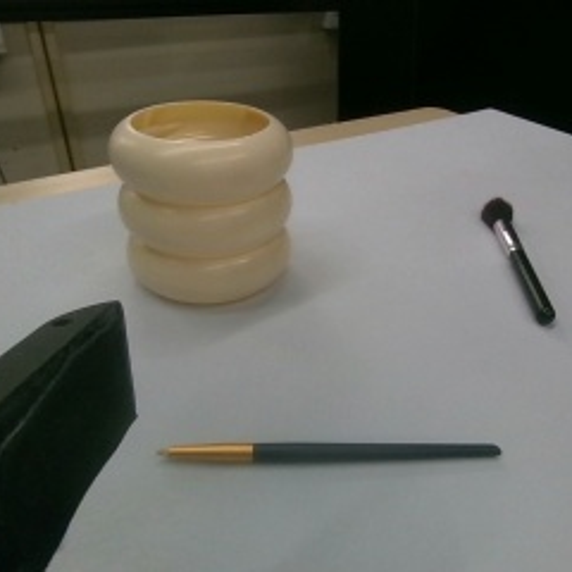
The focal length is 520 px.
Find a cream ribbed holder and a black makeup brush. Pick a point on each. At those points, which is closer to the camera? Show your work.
Cream ribbed holder: at (201, 153), depth ≈ 26.2 cm
Black makeup brush: at (499, 210), depth ≈ 41.3 cm
Comparison: 26.2 < 41.3
Closer: cream ribbed holder
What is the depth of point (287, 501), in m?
0.209
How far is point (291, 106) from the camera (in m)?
1.905
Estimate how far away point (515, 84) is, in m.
1.297
